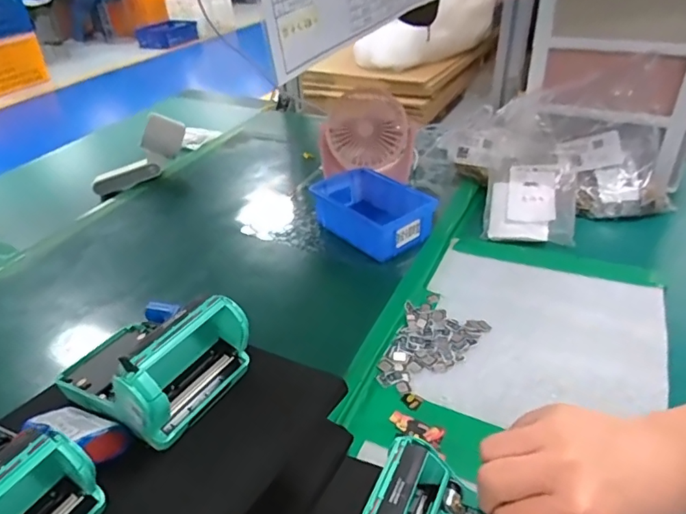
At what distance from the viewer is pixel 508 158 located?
28.32 inches

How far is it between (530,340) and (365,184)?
0.309 meters

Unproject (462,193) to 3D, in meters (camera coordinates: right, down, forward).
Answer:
(0.179, -0.095, 0.747)

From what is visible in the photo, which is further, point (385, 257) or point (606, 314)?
point (385, 257)

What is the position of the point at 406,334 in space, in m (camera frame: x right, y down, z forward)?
(0.063, 0.078, 0.497)

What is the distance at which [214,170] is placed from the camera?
0.854 metres

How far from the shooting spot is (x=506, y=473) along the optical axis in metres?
0.287

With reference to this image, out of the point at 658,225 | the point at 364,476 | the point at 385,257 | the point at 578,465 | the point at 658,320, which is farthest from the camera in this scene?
the point at 658,225

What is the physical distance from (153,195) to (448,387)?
1.838 ft

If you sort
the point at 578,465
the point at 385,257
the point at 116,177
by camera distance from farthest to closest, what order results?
1. the point at 116,177
2. the point at 385,257
3. the point at 578,465

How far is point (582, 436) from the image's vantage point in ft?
0.938

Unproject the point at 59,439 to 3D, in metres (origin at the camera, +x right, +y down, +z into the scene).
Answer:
(-0.131, 0.084, 0.229)

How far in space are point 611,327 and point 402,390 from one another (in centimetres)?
22.6

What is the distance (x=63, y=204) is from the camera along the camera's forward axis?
99.25 inches

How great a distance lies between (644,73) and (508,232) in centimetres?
28.2

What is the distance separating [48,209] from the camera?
250.5 cm

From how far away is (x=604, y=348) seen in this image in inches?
18.69

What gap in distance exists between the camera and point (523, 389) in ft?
1.453

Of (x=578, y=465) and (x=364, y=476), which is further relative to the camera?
(x=364, y=476)

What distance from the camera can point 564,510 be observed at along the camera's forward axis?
0.261m

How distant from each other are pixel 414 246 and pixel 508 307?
0.137m

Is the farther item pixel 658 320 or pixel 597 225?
pixel 597 225

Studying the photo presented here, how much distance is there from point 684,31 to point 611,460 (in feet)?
1.957
